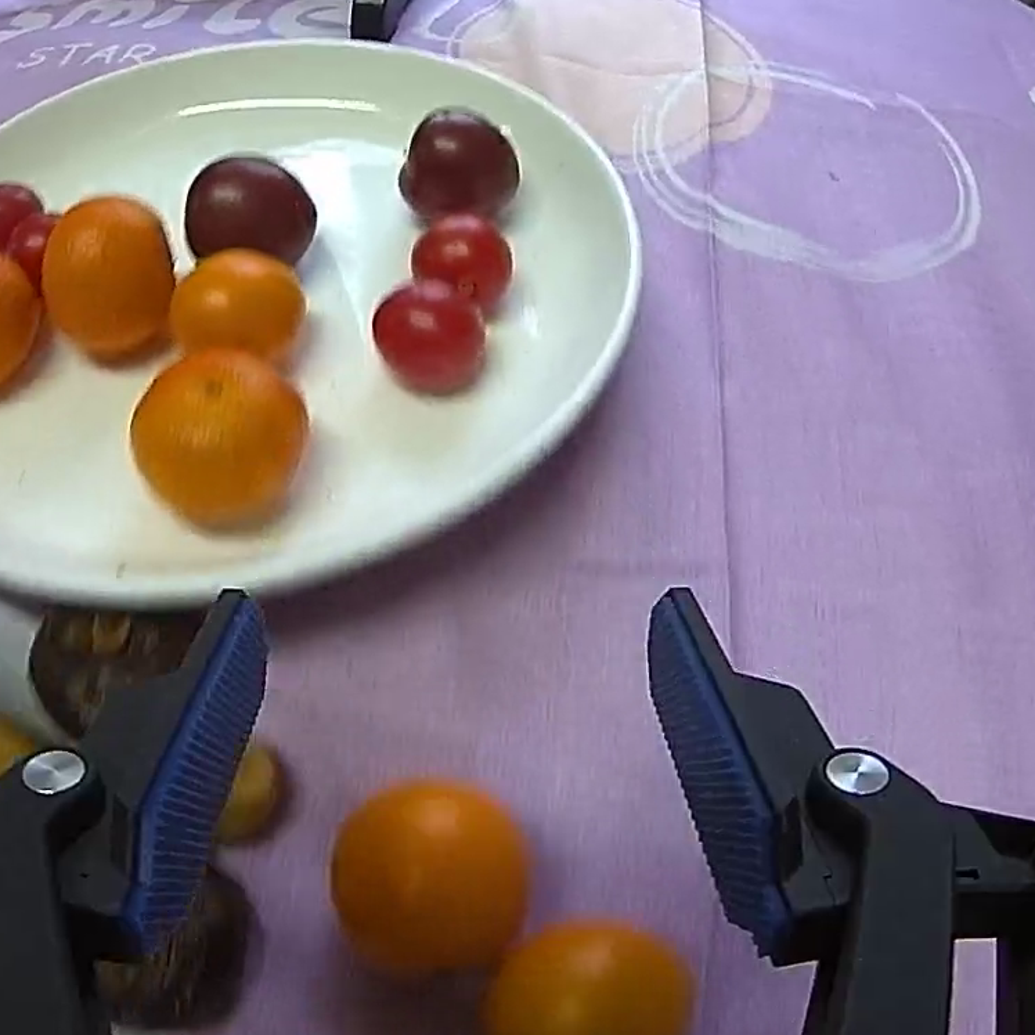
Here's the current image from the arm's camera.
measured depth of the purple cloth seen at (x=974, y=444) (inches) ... 8.7
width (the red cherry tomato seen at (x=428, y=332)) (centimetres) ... 3.0
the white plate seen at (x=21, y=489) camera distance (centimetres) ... 21.1
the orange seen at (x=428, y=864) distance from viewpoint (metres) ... 0.130
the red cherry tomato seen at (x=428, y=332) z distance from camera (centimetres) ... 22.3
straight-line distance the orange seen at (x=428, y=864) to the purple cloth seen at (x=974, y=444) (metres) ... 0.195
